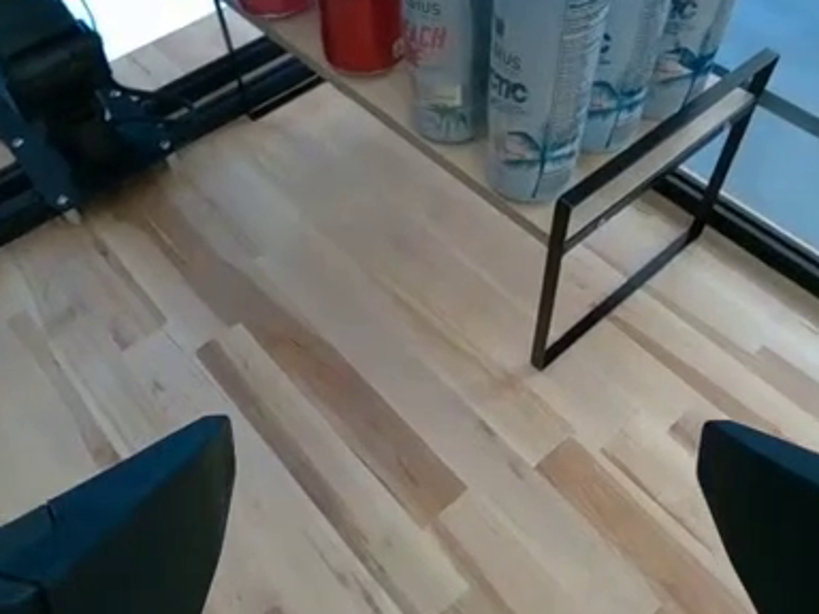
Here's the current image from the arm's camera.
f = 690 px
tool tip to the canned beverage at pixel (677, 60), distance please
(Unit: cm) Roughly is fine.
roughly 39 centimeters
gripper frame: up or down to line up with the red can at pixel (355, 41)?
up
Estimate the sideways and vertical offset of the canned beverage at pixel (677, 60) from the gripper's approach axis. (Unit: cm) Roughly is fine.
15 centimeters right and 6 centimeters up
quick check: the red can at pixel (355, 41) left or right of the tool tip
left
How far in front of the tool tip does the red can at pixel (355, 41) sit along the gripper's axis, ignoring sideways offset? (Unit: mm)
roughly 425 millimeters
